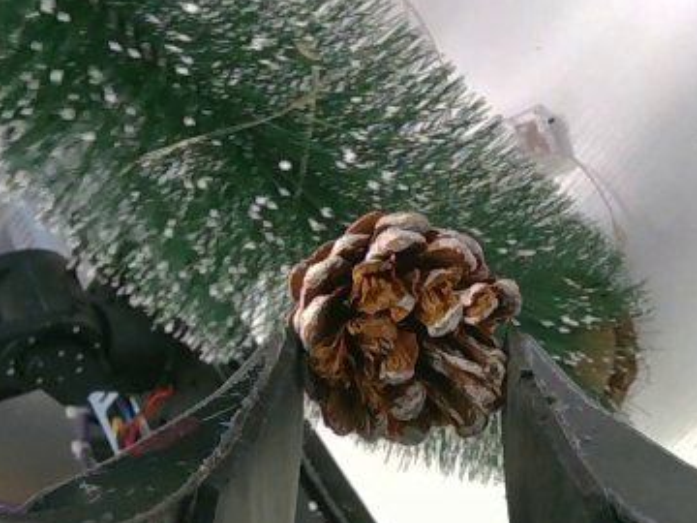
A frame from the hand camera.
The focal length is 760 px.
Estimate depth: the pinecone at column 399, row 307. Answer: 130 mm
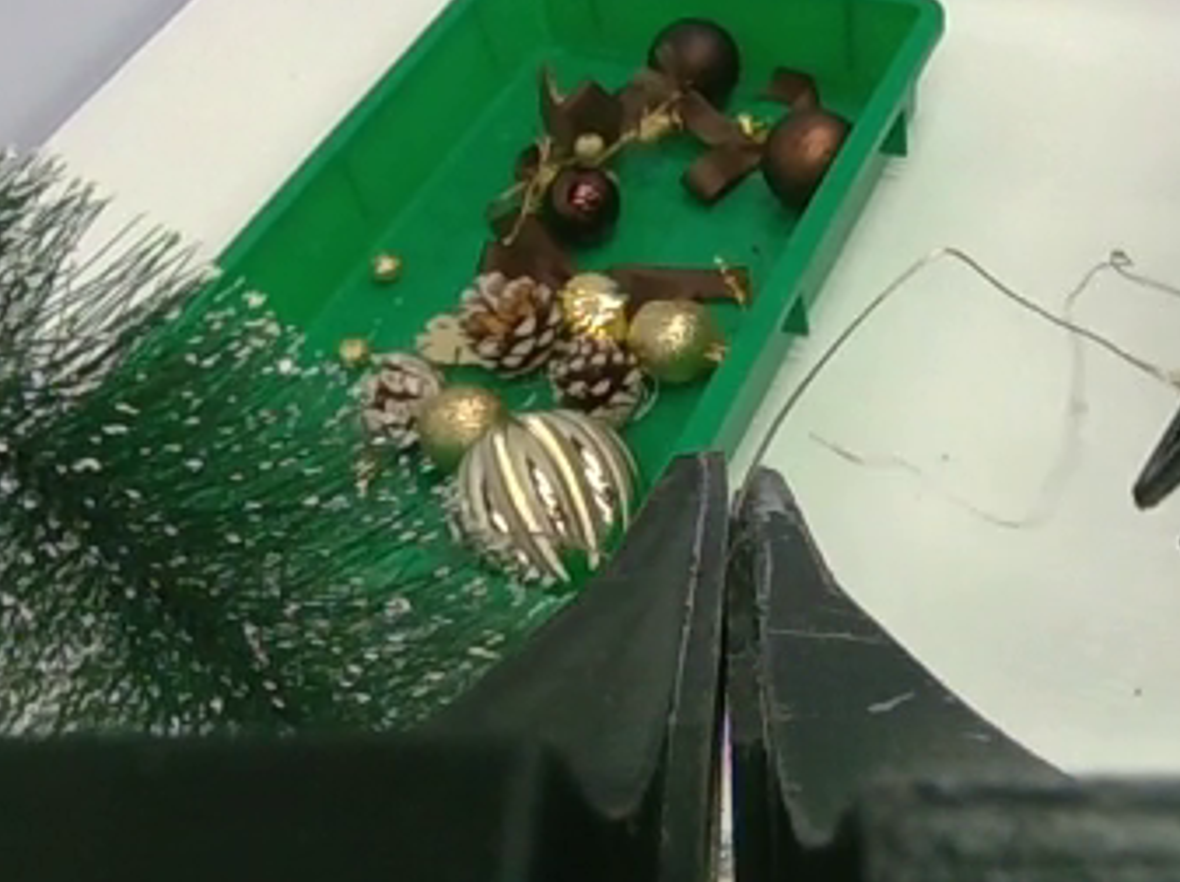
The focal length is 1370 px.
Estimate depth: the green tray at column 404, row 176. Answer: 680 mm
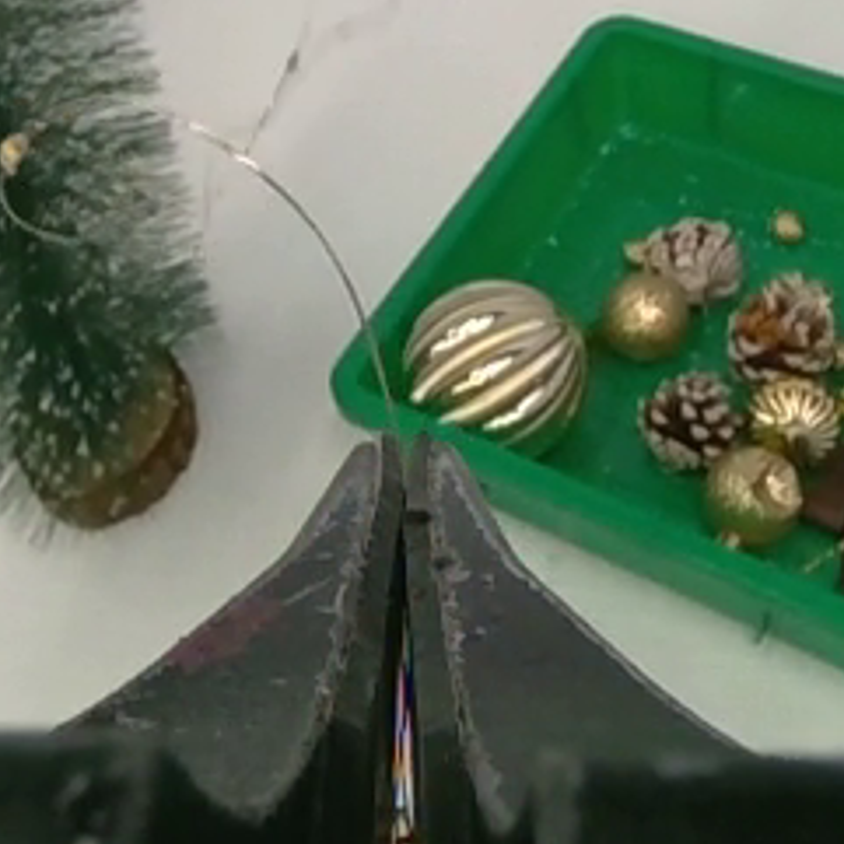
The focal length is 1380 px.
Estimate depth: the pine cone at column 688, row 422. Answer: 543 mm
